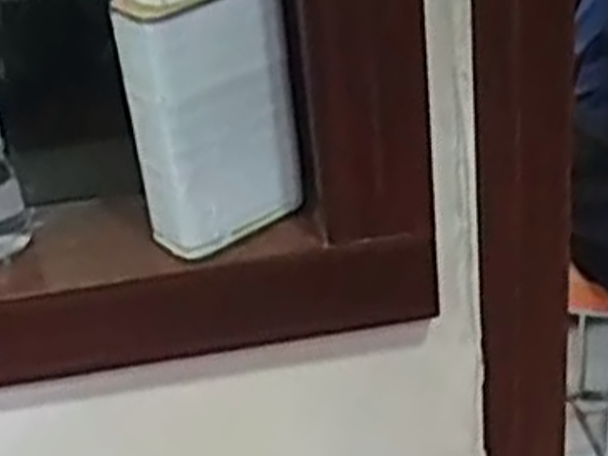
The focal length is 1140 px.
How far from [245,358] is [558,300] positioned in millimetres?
159

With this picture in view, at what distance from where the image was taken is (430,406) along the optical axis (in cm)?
57.9

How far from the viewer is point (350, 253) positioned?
50.9 centimetres

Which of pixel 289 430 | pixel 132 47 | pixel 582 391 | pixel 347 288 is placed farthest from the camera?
pixel 582 391

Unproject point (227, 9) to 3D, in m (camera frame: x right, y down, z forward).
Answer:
(-0.032, -0.091, 0.474)

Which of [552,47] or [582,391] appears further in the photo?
[582,391]

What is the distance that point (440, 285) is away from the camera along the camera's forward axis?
1.765 feet

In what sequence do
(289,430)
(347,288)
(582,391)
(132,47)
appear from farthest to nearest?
(582,391) → (289,430) → (347,288) → (132,47)

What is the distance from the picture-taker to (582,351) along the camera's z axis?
2.178m

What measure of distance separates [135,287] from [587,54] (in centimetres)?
118.9

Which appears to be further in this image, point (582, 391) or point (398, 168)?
point (582, 391)

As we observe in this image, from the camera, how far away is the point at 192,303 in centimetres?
51.4

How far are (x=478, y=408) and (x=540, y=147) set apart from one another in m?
0.151

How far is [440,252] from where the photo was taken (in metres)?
0.531

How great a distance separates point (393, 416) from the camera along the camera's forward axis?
0.580 m

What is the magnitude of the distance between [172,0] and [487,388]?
26.6cm

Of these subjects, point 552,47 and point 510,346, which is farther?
point 510,346

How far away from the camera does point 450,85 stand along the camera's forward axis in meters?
0.492

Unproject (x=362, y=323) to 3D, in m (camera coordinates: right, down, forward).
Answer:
(0.027, 0.045, 0.537)

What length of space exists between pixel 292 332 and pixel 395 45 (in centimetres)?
14.7

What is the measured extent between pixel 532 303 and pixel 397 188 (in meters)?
0.111

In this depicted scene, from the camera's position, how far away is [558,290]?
1.859ft

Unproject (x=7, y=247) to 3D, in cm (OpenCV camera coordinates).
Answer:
(-14.2, 0.9, 54.6)
